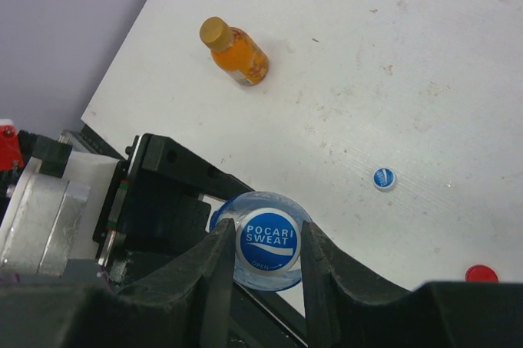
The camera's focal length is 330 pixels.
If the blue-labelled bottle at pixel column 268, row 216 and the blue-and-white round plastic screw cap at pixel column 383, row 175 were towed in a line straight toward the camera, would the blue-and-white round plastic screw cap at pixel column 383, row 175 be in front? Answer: no
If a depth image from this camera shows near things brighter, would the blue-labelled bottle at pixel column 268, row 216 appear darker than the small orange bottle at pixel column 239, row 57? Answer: no
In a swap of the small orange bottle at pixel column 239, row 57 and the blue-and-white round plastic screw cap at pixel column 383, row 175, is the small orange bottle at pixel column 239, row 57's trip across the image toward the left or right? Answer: right
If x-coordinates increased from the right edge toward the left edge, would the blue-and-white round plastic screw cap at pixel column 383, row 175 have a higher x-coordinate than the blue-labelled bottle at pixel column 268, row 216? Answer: no
